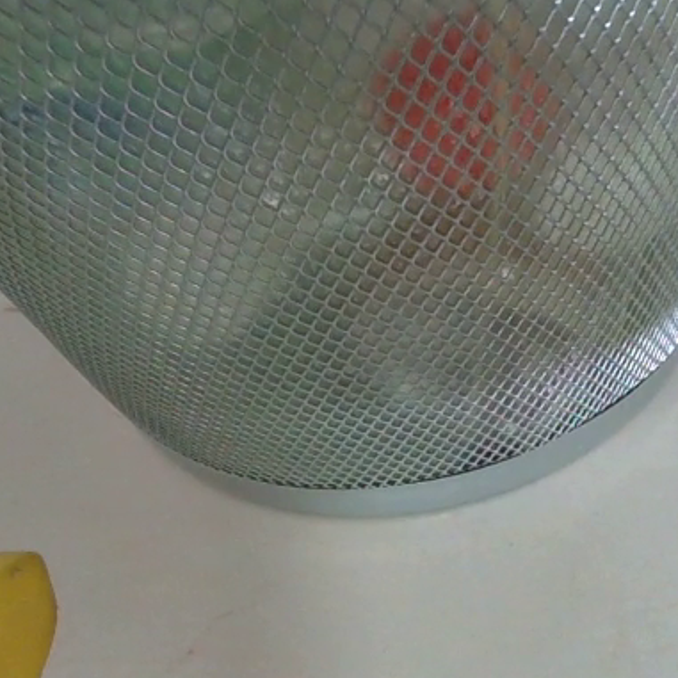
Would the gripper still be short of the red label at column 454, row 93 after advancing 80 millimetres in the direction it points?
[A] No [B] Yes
[A]
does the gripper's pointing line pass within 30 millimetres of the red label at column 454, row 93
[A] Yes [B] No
[B]
